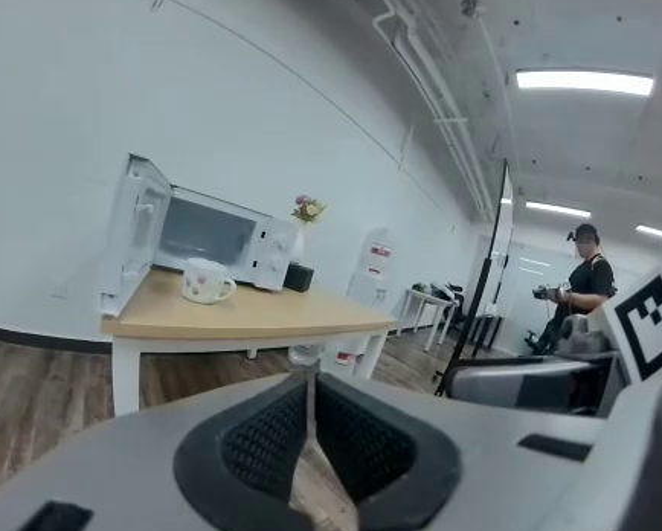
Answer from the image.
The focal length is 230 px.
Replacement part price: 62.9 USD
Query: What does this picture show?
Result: A wrist or hand-held camera view past a black gripper shows a room with an open microwave and a mug on a table, and a person standing in the background.
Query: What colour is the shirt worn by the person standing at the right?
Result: Black
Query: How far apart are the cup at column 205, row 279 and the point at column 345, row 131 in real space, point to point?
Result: Approximately 1.95 m.
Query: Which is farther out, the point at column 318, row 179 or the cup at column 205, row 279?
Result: The point at column 318, row 179.
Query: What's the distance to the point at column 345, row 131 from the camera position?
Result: Approximately 1.91 m.
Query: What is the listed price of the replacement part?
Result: 62.9 USD
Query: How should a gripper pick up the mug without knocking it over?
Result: Approach slowly, grasp it gently by the handle or around the body, and keep it upright while lifting.
